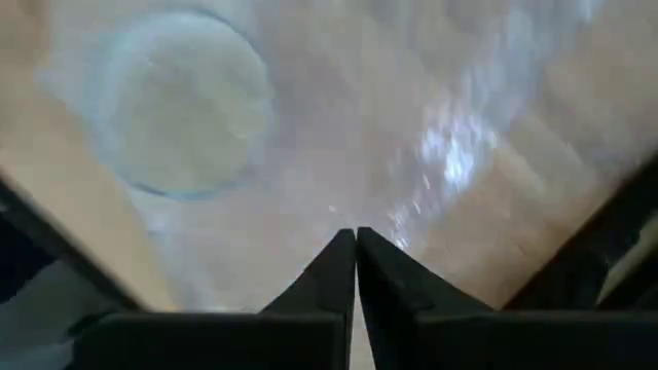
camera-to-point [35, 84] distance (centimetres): 23.6
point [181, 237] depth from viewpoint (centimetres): 23.6
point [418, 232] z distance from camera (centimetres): 23.5
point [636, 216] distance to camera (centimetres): 22.9
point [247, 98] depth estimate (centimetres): 23.5
